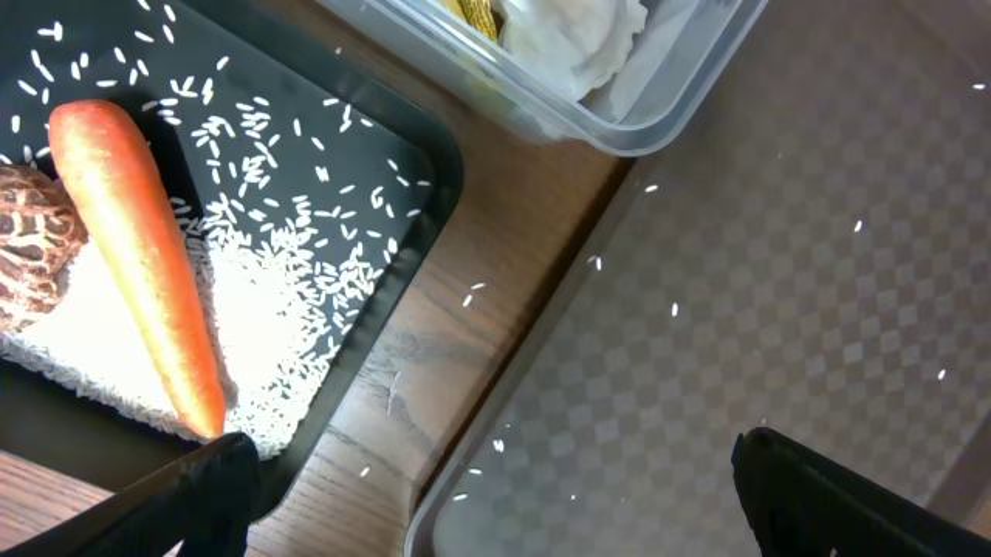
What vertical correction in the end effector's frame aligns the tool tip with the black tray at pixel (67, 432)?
7.6 centimetres down.

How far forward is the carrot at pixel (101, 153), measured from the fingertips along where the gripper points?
11.4 centimetres.

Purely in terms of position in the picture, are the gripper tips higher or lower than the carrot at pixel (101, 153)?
Lower.

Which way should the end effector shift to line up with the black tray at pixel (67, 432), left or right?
Left.

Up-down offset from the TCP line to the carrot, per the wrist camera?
3.3 centimetres up.

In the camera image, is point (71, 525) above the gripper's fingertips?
No.

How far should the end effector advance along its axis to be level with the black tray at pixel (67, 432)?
8.6 centimetres.

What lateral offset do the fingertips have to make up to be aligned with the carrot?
14.6 centimetres to the left.

